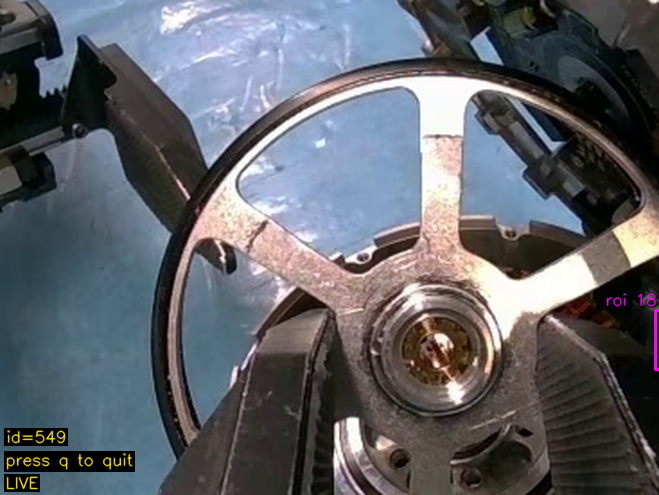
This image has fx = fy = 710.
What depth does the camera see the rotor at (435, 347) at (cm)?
The camera is separated from the rotor at (435, 347) by 9.6 cm.
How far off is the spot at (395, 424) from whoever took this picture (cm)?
From where the picture was taken, the spot at (395, 424) is about 9.7 cm away.
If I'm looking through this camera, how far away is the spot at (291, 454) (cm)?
Measured from the camera, the spot at (291, 454) is 6.6 cm away.
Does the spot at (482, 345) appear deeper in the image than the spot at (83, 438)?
no
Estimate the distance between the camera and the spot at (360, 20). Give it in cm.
The spot at (360, 20) has a depth from the camera of 30.3 cm.
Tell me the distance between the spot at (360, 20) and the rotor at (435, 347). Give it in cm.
Straight-line distance, the spot at (360, 20) to the rotor at (435, 347): 23.4 cm.
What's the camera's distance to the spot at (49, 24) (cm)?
From where the picture was taken, the spot at (49, 24) is about 17.7 cm away.
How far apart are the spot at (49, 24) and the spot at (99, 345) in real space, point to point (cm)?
Going straight from the spot at (49, 24) to the spot at (99, 345) covers 8.7 cm.
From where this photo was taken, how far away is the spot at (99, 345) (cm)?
The photo places the spot at (99, 345) at a depth of 20.3 cm.
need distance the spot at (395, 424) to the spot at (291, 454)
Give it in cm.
Taking depth into account, the spot at (395, 424) and the spot at (291, 454) are 3.4 cm apart.
